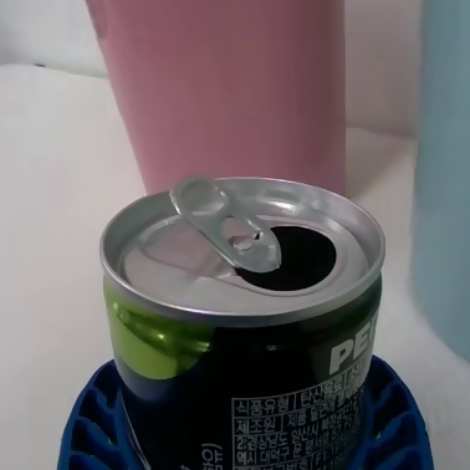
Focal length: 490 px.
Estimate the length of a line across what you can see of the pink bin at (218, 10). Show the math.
Physical size ≈ 14.2 cm
Edge pixels: (90, 12), (344, 11)
Apparent size = sqrt((344 - 90)^2 + (12 - 11)^2) = 254 px
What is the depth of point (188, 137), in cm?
27.9
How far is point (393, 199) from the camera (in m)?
0.35
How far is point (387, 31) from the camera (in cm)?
38.7
